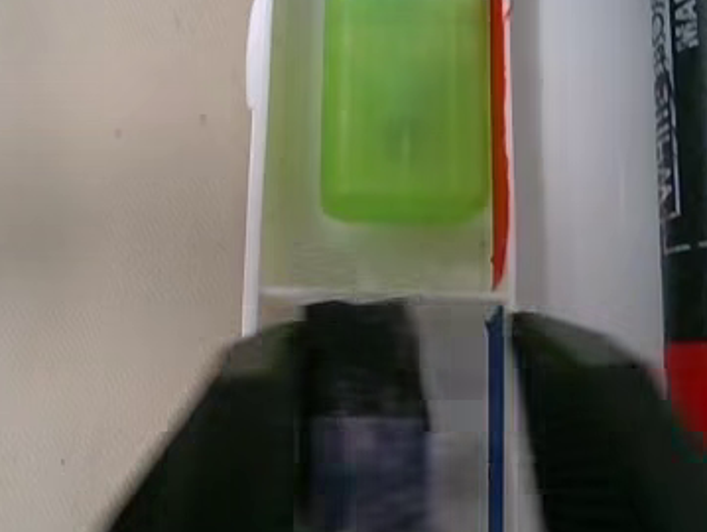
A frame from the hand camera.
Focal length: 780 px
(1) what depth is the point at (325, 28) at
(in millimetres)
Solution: 122 millimetres
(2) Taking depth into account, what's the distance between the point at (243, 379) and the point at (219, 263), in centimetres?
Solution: 5.0 centimetres
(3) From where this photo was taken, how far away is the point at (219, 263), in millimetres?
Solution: 132 millimetres
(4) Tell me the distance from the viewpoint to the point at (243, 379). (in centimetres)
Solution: 8.4 centimetres
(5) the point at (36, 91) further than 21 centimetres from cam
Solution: No
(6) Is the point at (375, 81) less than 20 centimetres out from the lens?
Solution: Yes
